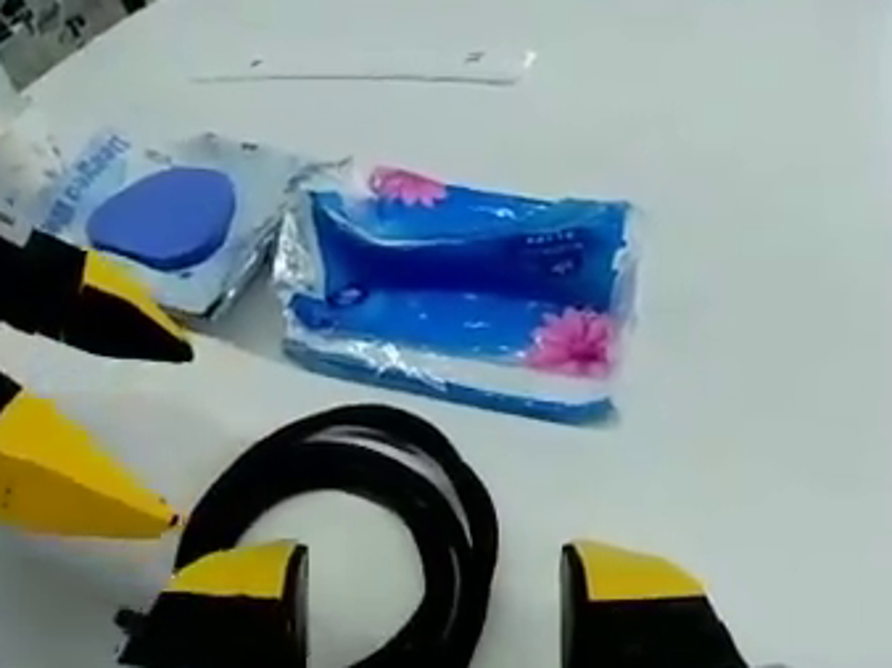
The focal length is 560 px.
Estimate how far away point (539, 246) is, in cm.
19.6
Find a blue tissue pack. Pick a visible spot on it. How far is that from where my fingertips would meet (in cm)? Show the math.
Where the fingertips would meet: at (468, 524), depth ≈ 12.8 cm
Blue tissue pack: at (484, 299), depth ≈ 21.1 cm
Ahead = object depth − fingertip depth = 21.1 − 12.8 = 8.3 cm
Right of the fingertips ≈ 1.2 cm
Down from the fingertips ≈ -5.4 cm
Total distance = √(ahead² + right² + down²) = √(8.3² + 1.2² + (-5.4)²) = 10.0 cm
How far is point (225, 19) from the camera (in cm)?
59.4
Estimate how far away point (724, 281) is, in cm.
20.8
